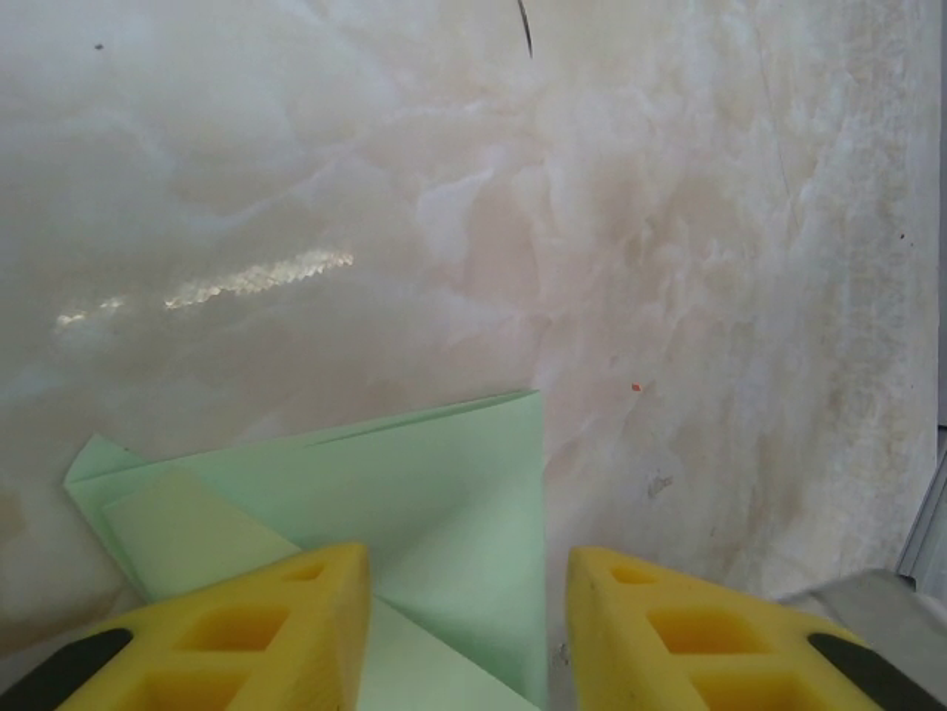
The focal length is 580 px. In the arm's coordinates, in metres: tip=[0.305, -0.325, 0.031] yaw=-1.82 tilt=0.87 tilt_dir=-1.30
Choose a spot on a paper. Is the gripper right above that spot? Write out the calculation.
Paper: pixel (438, 488)
Where the gripper would land: (410, 548)
Error right in the picture: about 0.006 m
Error up in the picture: about 0.010 m
Picture right, in the arm's axes = (cos(yaw), sin(yaw)) = (cos(-1.82), sin(-1.82)) = (-0.247, -0.969)
Picture up, in the arm's axes = (-sin(yaw), cos(yaw)) = (0.969, -0.247)
Move = error right * picture right + error up * picture up = 0.006 * (-0.247, -0.969) + 0.010 * (0.969, -0.247) = (0.008, -0.008) m
New position = tip + move = (0.305, -0.325) + (0.008, -0.008) = (0.313, -0.333) m
Distance to move = sqrt(0.008^2 + (-0.008)^2) = 0.011 m
Lined up (within 0.02 m)? 0.011 < 0.02, so yes
